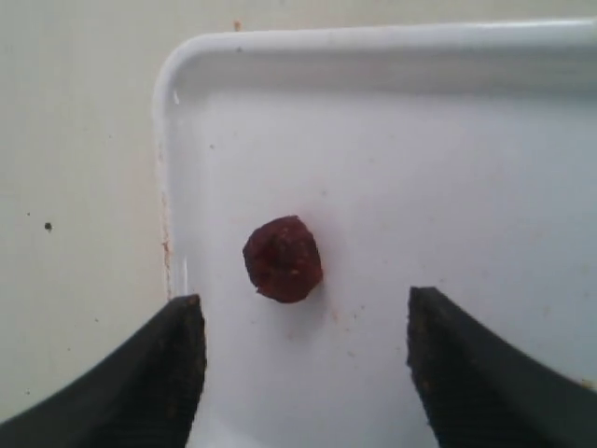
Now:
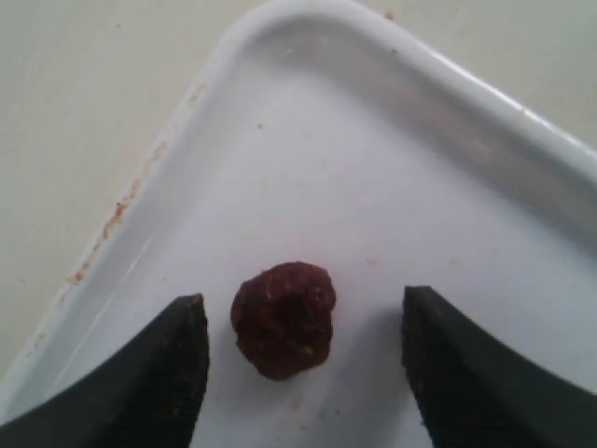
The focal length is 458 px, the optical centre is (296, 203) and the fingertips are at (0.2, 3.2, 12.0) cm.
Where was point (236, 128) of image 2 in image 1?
[198, 157]
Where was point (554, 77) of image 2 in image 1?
out of view
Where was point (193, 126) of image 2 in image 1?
[171, 172]
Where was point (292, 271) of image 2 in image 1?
[265, 228]
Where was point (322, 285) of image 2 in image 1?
[289, 226]
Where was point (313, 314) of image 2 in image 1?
[284, 248]
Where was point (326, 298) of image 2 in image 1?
[296, 232]
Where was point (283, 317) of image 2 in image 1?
[271, 260]
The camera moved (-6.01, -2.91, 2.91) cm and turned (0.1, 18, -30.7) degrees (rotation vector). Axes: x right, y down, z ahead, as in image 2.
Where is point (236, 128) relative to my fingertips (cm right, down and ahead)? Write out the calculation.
In image 1: (198, 157)
Lens distortion: small
With the camera's turn undone = (198, 157) rotated by (-0.1, -18, 30.7) degrees = (83, 63)
Parallax in x = 83 - 236 = -153 px
Pixels from centre = 83 - 296 = -213 px
Depth = (focal length * move right - pixels from centre * move ahead) / parallax = (458 * (-6.01) - (-213) * 2.91) / (-153) = (-2752.58 - (-619.83)) / (-153) = -2132.75 / (-153) = 13.9 cm
Right of the camera = (x - centre x) * depth / focal length = (236 - 296) * 13.9 / 458 = -1.8 cm
Down from the camera = (y - centre y) * depth / focal length = (128 - 203) * 13.9 / 458 = -2.3 cm
Offset = (right, down, depth) - fingertips = (-1.8, -2.3, 13.9) - (0.2, 3.2, 12.0) = (-2.0, -5.5, 1.9) cm
Is that point where the fingertips would close? no
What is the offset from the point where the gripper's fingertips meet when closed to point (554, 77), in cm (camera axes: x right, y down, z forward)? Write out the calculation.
In image 1: out of view, so can't triangulate
Depth by eye ~ 12.0 cm
Right of the camera = (x - centre x) * depth / focal length = (554 - 296) * 12.0 / 458 = 6.8 cm
Down from the camera = (y - centre y) * depth / focal length = (77 - 203) * 12.0 / 458 = -3.3 cm
Offset = (right, down, depth) - fingertips = (6.8, -3.3, 12.0) - (0.2, 3.2, 12.0) = (6.6, -6.5, 0.0) cm
Is that point where the fingertips would close? no
